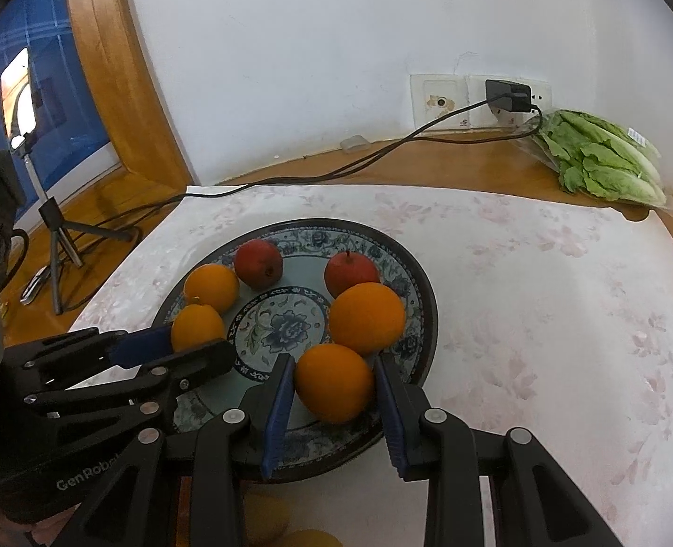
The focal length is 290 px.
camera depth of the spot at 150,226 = 34.8 centimetres.
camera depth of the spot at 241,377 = 14.4 centimetres.
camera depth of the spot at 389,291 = 13.0 centimetres.
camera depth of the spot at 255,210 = 29.2 centimetres.
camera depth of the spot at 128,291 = 23.2 centimetres.
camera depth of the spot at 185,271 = 23.2 centimetres.
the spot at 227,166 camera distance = 37.9 centimetres.
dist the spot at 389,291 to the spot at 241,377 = 9.1 centimetres.
